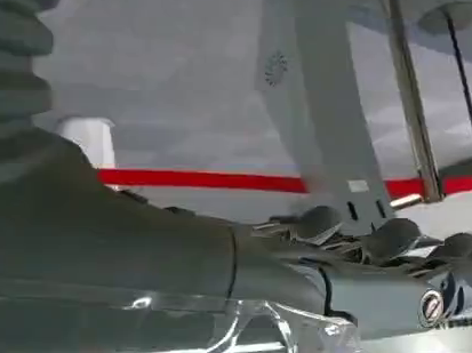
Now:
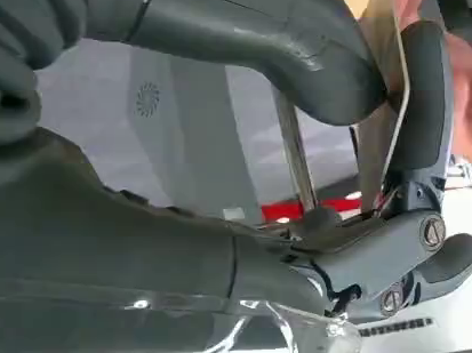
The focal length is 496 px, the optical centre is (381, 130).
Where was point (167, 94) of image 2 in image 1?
[294, 63]
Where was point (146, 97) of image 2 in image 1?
[274, 67]
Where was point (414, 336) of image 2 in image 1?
out of view
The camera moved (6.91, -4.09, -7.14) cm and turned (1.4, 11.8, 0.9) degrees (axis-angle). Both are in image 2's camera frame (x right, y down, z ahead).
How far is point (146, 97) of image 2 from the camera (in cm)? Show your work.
Match in image 1: (274, 67)
Lens distortion: small
Without the rotation = (274, 67) rotated by (-1.4, -11.8, -0.9) degrees = (160, 78)
Disparity in y = 78 - 97 = -19 px
Pixels from centre = 78 - 130 = -52 px
Depth = (focal length * move down - pixels from centre * move ahead) / disparity = (496 * (-4.09) - (-52) * (-7.14)) / (-19) = (-2028.64 - 371.28) / (-19) = -2399.92 / (-19) = 126.3 cm
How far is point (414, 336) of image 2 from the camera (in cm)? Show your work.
Match in image 1: out of view, so can't triangulate
Estimated depth ~ 509.1 cm
